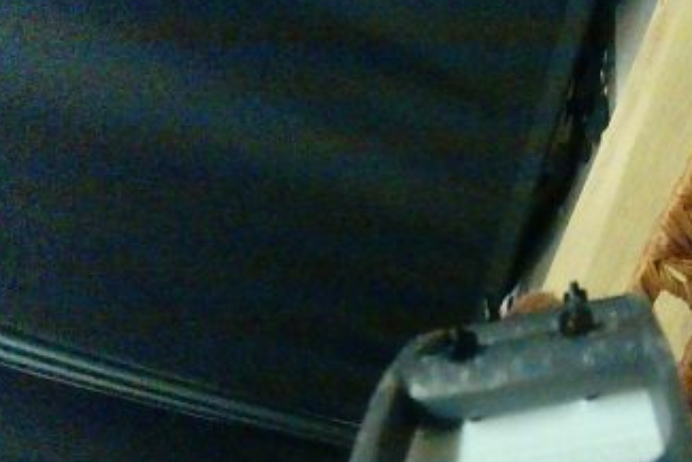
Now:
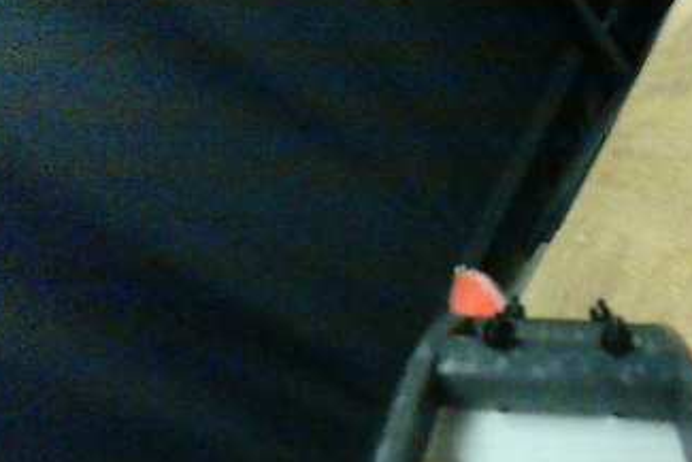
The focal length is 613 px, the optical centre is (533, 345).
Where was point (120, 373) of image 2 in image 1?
[274, 82]
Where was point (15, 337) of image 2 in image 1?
[162, 51]
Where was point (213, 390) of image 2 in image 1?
[369, 94]
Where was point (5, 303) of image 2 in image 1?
[139, 12]
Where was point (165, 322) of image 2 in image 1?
[301, 16]
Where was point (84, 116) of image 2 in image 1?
out of view
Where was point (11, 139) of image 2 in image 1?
out of view
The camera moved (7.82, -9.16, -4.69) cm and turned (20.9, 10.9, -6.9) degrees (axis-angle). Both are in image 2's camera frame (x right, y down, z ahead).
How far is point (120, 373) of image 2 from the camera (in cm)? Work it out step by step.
In image 1: (274, 82)
Lens distortion: too large to triangulate
Estimated depth ~ 60.1 cm
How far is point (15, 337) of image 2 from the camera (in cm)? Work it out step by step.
In image 1: (162, 51)
Lens distortion: too large to triangulate
Estimated depth ~ 56.4 cm
